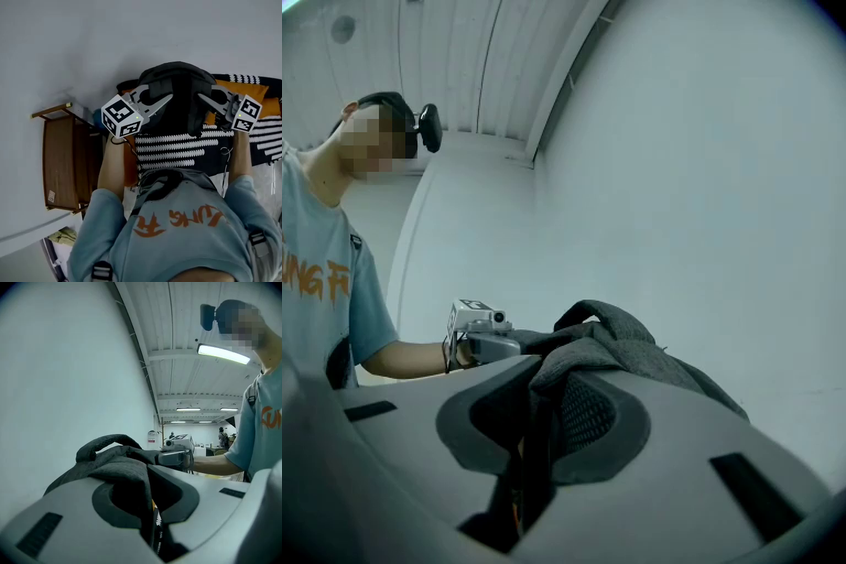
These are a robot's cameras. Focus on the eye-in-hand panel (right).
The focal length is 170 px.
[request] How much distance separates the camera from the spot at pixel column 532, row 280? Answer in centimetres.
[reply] 121.8 cm, roughly.
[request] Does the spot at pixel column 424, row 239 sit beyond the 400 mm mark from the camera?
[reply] Yes.
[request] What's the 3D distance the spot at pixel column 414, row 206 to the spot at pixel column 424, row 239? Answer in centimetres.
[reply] roughly 32.4 cm
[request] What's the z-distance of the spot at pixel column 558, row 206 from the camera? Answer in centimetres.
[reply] The camera is 109.3 cm from the spot at pixel column 558, row 206.
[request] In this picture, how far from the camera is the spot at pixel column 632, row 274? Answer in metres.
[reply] 0.555 m or so.
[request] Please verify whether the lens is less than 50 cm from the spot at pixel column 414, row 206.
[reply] No.
